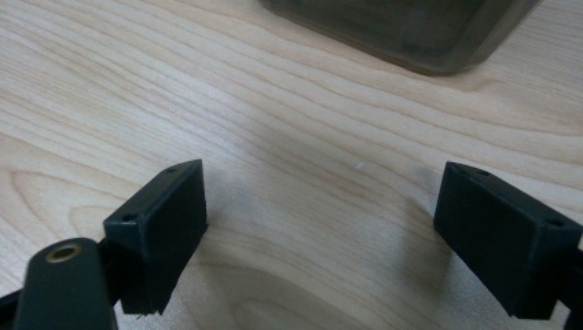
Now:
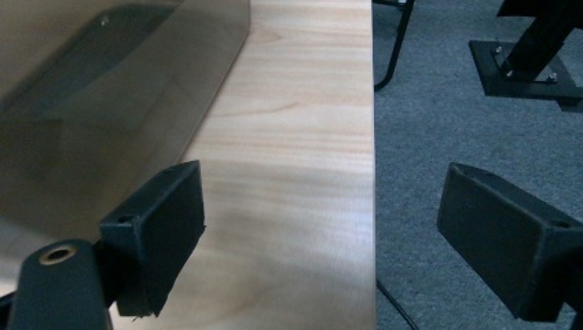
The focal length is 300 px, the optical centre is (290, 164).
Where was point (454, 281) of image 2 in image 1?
hidden
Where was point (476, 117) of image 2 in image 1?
out of view
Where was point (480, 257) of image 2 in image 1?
on the gripper
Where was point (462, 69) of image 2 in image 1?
out of view
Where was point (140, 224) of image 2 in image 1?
on the gripper
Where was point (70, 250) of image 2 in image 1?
on the gripper
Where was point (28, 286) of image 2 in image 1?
on the gripper
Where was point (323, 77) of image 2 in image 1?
out of view
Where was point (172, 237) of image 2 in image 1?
on the gripper
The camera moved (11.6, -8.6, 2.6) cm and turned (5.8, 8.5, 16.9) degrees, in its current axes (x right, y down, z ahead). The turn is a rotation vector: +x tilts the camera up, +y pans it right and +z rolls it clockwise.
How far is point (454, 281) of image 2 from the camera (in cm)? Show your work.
Match in image 1: hidden, so can't triangulate
Depth by eye ≈ 69.2 cm
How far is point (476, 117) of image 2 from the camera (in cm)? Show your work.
Match in image 1: out of view, so can't triangulate
Depth by eye ≈ 96.8 cm
